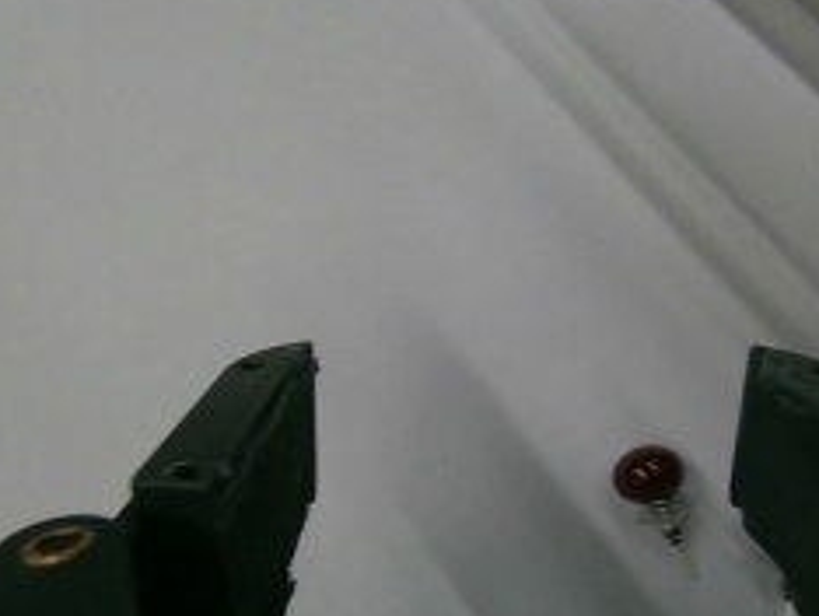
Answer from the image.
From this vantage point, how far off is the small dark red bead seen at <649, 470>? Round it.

around 12 centimetres

